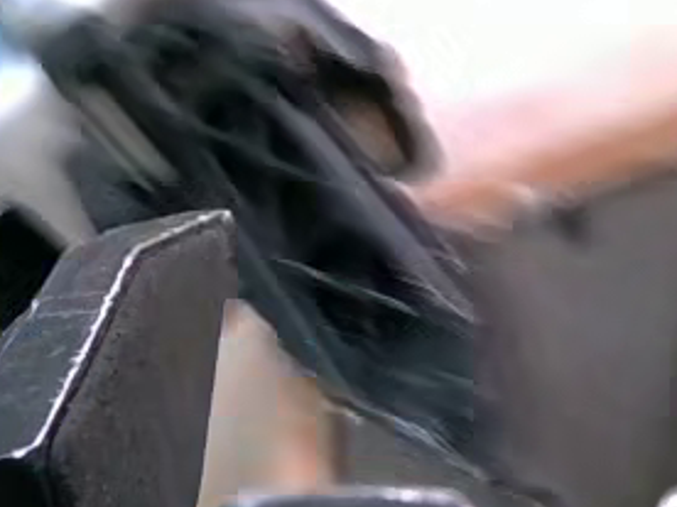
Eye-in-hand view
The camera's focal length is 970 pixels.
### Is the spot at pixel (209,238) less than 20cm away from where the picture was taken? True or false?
true

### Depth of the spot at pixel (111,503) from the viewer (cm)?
7.1cm

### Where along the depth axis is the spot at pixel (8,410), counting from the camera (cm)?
6.6cm

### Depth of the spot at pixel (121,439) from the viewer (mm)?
73mm

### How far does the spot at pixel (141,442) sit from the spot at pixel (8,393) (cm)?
1.2cm

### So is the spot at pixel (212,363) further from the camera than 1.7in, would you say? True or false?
true

